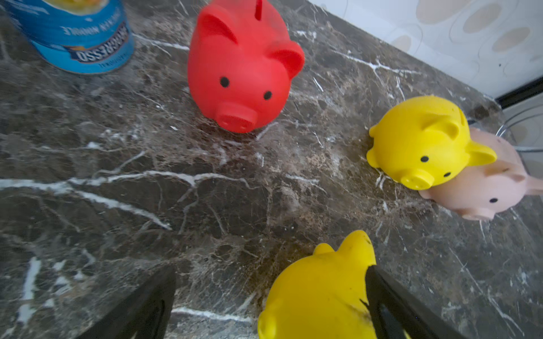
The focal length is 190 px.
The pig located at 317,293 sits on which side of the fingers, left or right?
Horizontally, the pig located at 317,293 is offset from the gripper to the right.
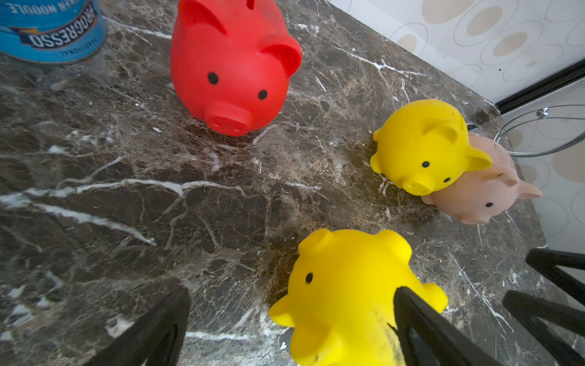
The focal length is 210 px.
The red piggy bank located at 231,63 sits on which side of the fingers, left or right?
Horizontally, the red piggy bank located at 231,63 is offset from the gripper to the left.
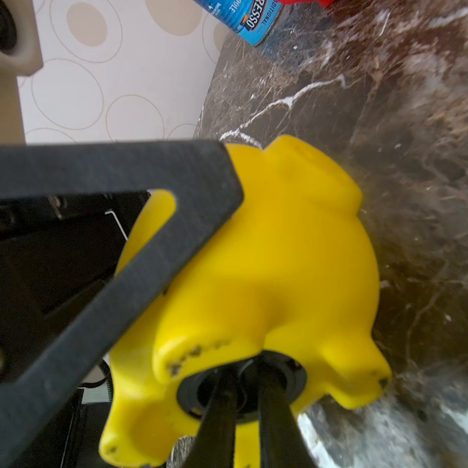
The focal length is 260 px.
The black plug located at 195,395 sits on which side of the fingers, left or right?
Horizontally, the black plug located at 195,395 is offset from the gripper to the left.
